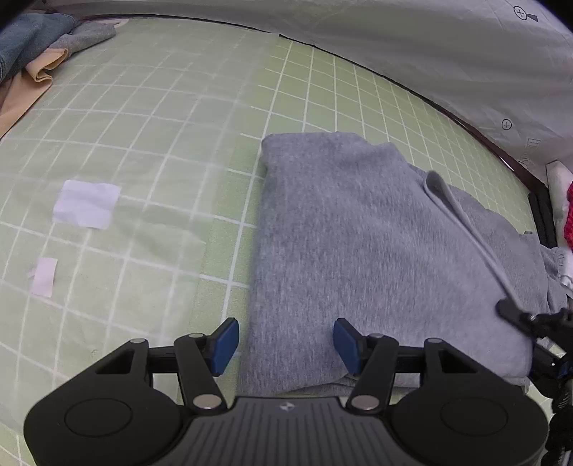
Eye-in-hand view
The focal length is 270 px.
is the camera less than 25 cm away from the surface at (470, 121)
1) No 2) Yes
1
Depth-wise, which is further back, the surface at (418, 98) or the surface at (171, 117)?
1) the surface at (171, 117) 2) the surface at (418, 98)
2
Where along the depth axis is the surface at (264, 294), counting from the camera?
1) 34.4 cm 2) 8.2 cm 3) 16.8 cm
3
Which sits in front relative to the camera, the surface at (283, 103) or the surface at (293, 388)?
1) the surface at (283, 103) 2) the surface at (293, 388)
2
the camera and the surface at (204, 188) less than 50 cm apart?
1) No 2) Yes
2
